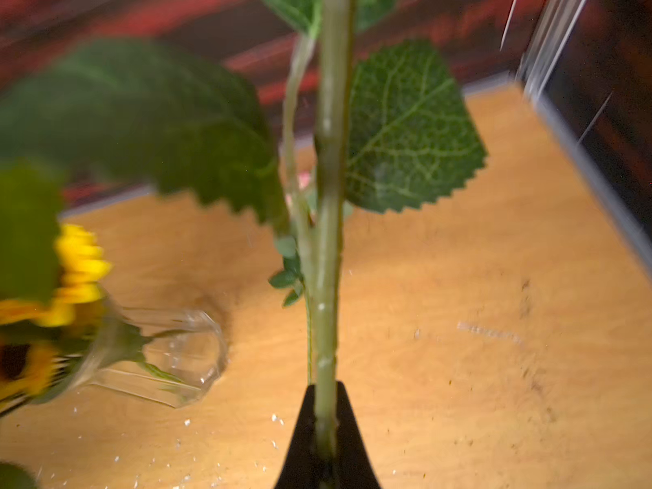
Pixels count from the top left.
Can you tell how much farther the camera is from the spot at pixel (247, 357) than from the spot at pixel (450, 461) in centimeters? Use a full sentence.
The range offset of the spot at pixel (247, 357) beyond the spot at pixel (450, 461) is 8.3 cm.
From where this photo was taken, how far away is the spot at pixel (618, 170) in centimeters? Use a full sentence.
The camera is separated from the spot at pixel (618, 170) by 37.1 cm.
Need depth of the spot at pixel (515, 160) from the camera. Use centimeters. Use a full sentence.
Along the camera's viewing axis, the spot at pixel (515, 160) is 39.3 cm out.
